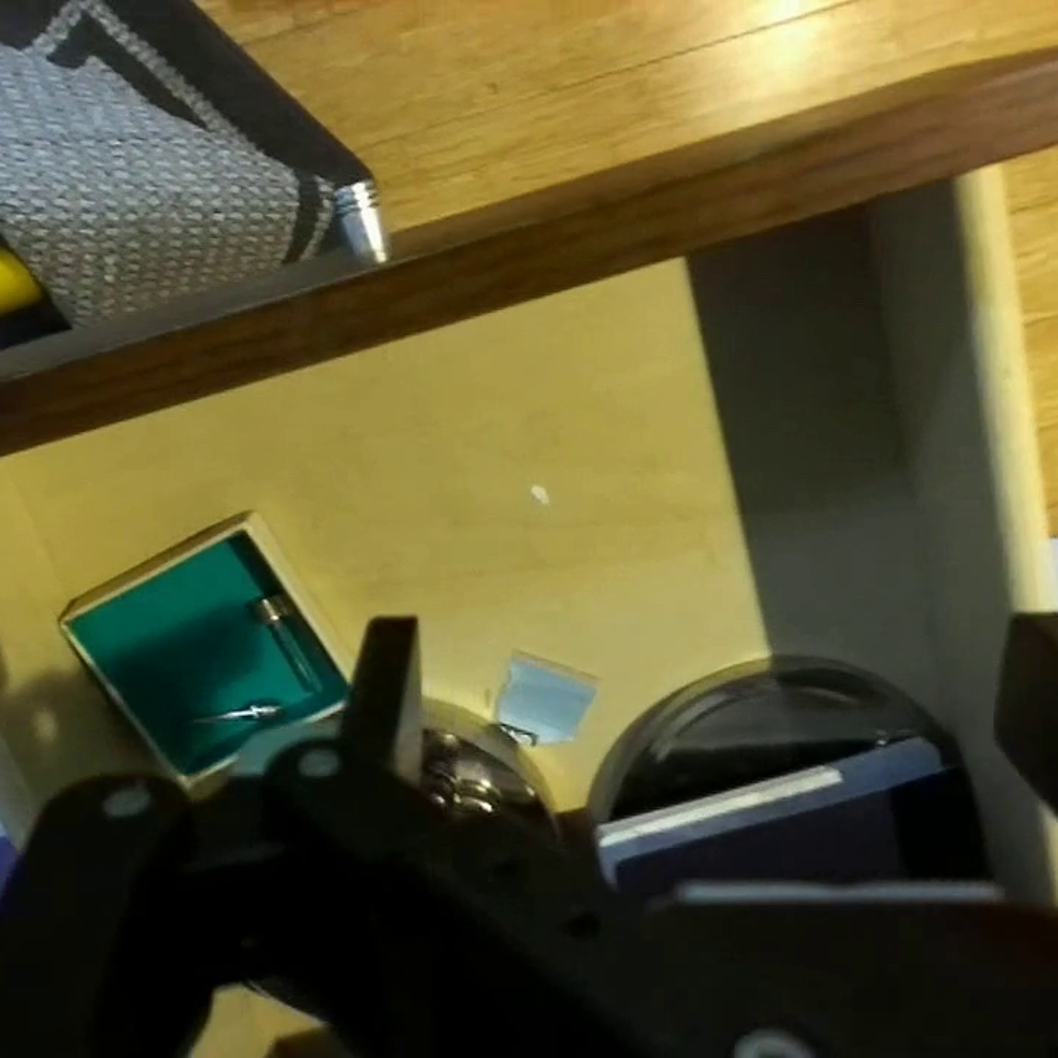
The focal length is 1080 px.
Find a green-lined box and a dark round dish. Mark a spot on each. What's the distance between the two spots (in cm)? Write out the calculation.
Green-lined box: at (193, 648), depth ≈ 36.1 cm
Dark round dish: at (795, 720), depth ≈ 37.8 cm
Difference in the image plane ≈ 20.8 cm
Depth difference = 37.8 − 36.1 = 1.7 cm
Total distance = √(difference in the image plane² + depth difference²) = √(20.8² + 1.7²) = 20.9 cm
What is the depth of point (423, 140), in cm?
146.8
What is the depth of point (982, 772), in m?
0.360
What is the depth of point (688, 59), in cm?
143.1
